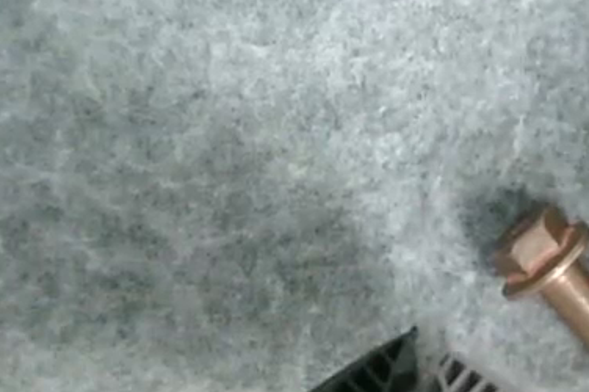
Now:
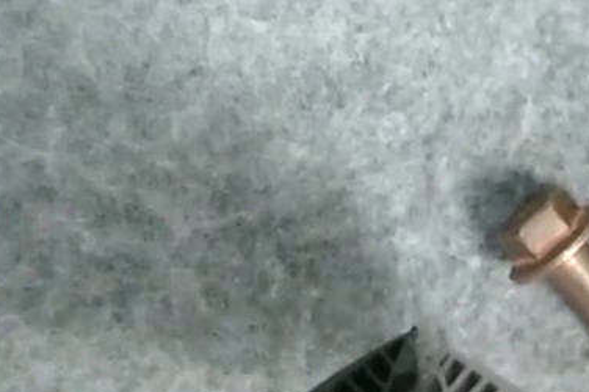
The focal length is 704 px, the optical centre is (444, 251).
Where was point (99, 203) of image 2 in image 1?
[104, 222]
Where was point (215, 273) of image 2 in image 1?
[217, 290]
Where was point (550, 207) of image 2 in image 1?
[541, 225]
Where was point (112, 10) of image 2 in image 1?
[117, 36]
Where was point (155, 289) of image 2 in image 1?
[159, 306]
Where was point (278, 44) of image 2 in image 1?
[277, 68]
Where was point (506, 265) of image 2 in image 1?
[499, 282]
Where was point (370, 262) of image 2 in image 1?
[367, 279]
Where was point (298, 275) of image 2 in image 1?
[297, 291]
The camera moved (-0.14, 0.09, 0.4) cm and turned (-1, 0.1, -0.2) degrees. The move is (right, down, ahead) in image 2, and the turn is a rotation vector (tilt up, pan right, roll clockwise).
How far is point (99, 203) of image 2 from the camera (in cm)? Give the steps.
Same point in image 1: (104, 222)
Lens distortion: small
With the camera's turn undone = (104, 222) rotated by (1, -0.1, 0.2) degrees = (102, 208)
Shift in y = 208 − 203 = 5 px, too small to triangulate
Estimated depth ≈ 14.3 cm
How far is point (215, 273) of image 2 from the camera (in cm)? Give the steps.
Same point in image 1: (217, 290)
Lens distortion: small
With the camera's turn undone = (217, 290) rotated by (1, -0.1, 0.2) degrees = (216, 277)
Shift in y = 277 − 273 = 4 px, too small to triangulate
Estimated depth ≈ 14.4 cm
